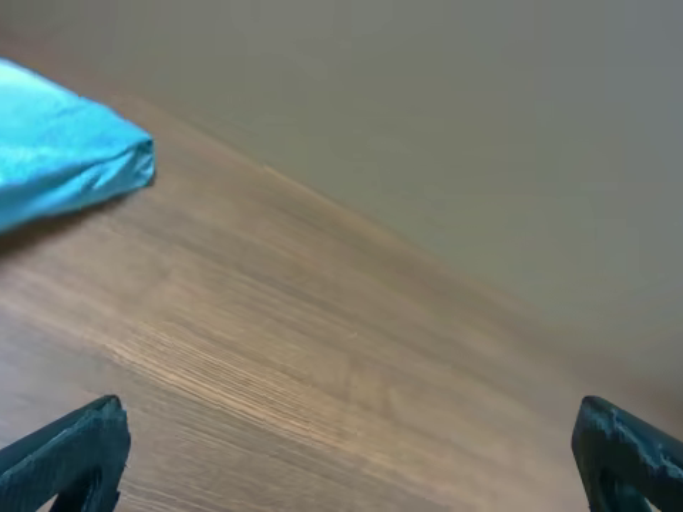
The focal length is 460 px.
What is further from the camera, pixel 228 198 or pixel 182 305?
pixel 228 198

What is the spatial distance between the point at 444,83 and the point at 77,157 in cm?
38.8

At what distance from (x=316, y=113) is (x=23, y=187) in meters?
0.35

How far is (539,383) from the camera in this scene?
1.670 ft

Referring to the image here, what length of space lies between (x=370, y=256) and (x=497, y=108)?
0.23 meters

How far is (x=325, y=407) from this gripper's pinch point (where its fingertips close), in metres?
0.24

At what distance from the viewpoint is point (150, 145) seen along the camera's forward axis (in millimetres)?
438

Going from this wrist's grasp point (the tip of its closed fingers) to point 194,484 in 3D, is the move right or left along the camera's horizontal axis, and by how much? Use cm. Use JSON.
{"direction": "left", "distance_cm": 7.9}

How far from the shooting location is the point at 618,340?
69.3 cm

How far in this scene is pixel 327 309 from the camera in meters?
0.42

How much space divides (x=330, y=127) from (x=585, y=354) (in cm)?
46.9

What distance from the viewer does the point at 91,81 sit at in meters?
0.55

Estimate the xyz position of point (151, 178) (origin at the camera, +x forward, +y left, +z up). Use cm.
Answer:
(44.8, 18.2, 7.4)

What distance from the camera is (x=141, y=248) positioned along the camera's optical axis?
366 mm

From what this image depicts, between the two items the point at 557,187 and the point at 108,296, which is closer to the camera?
the point at 108,296

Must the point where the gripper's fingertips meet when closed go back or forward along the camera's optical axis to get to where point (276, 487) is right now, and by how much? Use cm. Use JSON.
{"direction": "forward", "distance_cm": 16.8}

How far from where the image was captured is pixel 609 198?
1.900ft

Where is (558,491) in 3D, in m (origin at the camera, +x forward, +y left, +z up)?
(0.379, -0.183, -0.198)

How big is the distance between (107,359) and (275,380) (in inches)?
4.27

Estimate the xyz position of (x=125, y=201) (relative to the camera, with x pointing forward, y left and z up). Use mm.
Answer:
(403, 185, 47)

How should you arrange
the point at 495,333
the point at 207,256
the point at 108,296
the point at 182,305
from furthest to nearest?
the point at 495,333 > the point at 207,256 > the point at 182,305 > the point at 108,296

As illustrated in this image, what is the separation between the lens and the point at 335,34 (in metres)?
0.52

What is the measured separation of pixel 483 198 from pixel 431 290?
0.15 meters

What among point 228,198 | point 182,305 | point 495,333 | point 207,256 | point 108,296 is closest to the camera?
point 108,296

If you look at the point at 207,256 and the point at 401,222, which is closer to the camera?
the point at 207,256

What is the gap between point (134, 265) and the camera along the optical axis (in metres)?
0.35

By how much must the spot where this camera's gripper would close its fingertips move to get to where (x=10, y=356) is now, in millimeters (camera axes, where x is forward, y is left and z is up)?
(155, 179, -20)
